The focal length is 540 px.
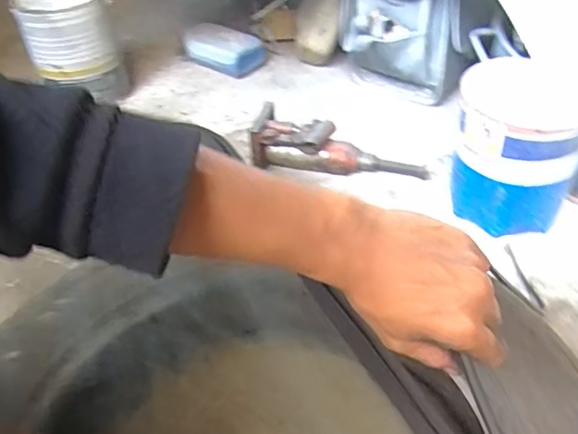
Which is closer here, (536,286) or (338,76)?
(536,286)

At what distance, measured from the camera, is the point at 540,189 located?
0.695m

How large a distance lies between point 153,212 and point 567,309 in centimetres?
60.3

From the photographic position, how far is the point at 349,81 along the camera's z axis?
1.175m

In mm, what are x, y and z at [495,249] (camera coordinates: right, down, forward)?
(286, 45, 744)

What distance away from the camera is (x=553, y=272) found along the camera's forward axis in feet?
2.342

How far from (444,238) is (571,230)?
1.791ft

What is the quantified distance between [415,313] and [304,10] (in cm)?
95.0

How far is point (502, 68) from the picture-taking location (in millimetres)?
718

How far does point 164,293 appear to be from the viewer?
0.525 m

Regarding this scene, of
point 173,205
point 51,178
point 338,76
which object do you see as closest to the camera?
point 51,178

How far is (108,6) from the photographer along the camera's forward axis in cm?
104.4

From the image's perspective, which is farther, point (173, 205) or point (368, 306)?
point (368, 306)

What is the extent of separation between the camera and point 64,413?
42.7 cm

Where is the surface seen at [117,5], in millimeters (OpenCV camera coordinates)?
(-327, -406, 1041)

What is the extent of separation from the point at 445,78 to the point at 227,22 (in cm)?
58.0

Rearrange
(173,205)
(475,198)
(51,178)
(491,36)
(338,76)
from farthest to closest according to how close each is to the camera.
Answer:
(338,76) → (491,36) → (475,198) → (173,205) → (51,178)

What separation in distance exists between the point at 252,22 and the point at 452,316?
1.052 metres

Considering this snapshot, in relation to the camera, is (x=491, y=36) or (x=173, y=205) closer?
(x=173, y=205)

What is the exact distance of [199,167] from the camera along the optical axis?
266mm

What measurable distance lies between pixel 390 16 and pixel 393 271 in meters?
0.790

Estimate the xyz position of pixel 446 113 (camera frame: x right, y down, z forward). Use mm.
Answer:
(336, -221, 1141)

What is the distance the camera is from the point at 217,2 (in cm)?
116.8
